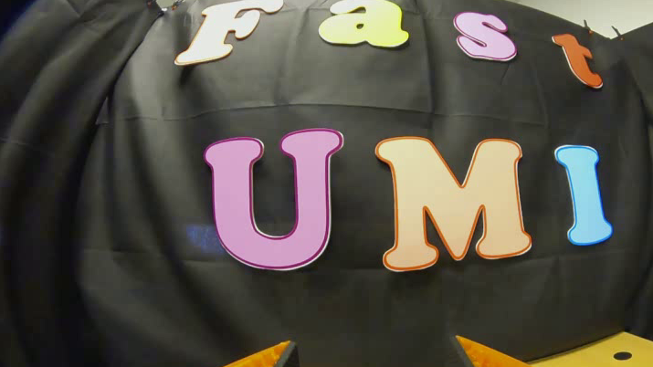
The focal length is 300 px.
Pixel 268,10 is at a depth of 76.3cm.
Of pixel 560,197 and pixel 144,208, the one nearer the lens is pixel 560,197.
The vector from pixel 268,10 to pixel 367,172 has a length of 68.6cm.
